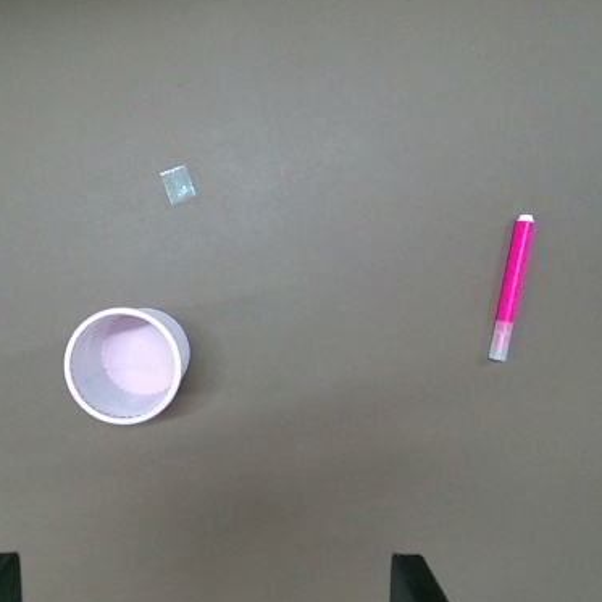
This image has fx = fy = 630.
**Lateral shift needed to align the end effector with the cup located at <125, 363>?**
Close to 9.9 centimeters left.

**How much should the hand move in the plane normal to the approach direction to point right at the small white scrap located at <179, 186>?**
It's 5.0 centimeters left and 15.6 centimeters up in the gripper's frame.

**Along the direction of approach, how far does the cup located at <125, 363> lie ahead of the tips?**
Around 39.3 centimeters to go.

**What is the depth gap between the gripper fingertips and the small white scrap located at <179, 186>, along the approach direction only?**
40.5 centimeters or so.

